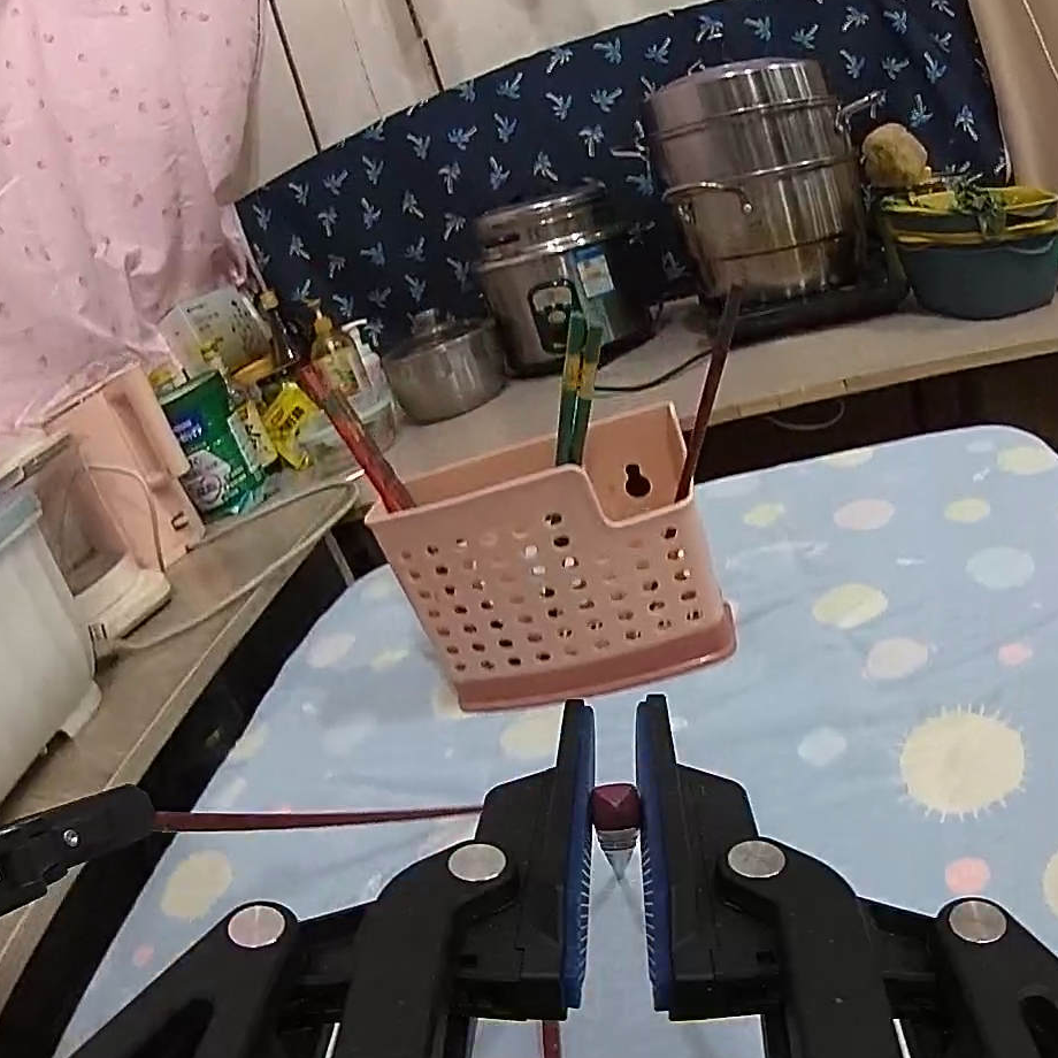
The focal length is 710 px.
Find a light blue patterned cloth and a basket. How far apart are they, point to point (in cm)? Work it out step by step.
Light blue patterned cloth: at (967, 690), depth ~ 33.1 cm
Basket: at (552, 581), depth ~ 40.0 cm
Gap in the image plane ~ 22.4 cm
Depth gap = 40.0 - 33.1 = 6.9 cm
Total distance = sqrt(gap in the image plane**2 + depth gap**2) = sqrt(22.4**2 + 6.9**2) = 23.4 cm
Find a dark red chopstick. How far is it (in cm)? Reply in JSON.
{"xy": [552, 1033], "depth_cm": 24.0}
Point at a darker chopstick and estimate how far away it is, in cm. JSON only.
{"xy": [705, 409], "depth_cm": 37.3}
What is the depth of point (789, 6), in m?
0.95
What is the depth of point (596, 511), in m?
0.38
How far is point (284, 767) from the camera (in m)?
0.45
